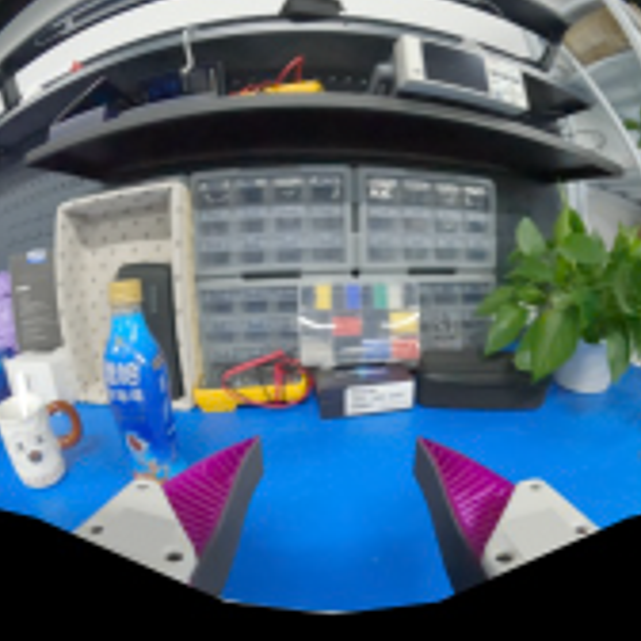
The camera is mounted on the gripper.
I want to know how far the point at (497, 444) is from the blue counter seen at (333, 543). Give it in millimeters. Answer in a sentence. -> Measured point to point, the point at (497, 444) and the blue counter seen at (333, 543) are 251 millimetres apart.
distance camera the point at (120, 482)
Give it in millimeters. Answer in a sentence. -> Looking through the camera, the point at (120, 482) is about 299 millimetres away.
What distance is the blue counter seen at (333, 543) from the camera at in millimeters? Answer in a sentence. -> The z-distance from the camera to the blue counter seen at (333, 543) is 242 millimetres.
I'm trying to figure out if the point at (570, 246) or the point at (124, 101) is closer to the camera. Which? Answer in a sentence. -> Checking the point at (570, 246) against the point at (124, 101), the one with less depth is the point at (570, 246).
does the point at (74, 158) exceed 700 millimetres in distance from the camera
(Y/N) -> N
